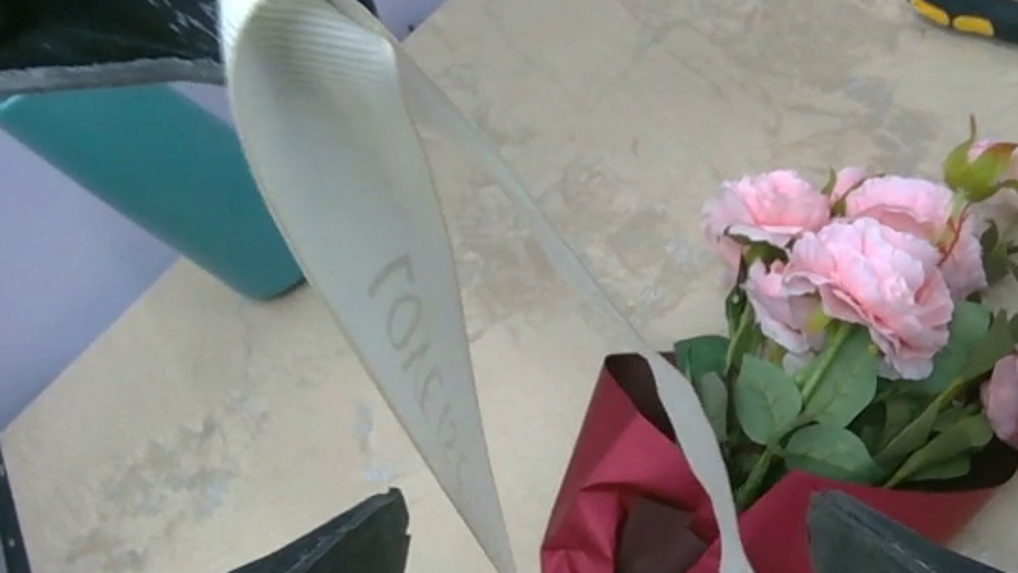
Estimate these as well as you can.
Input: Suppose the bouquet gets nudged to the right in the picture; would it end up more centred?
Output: no
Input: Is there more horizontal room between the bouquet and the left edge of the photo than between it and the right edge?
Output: yes
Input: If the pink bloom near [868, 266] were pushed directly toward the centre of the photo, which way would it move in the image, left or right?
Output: left
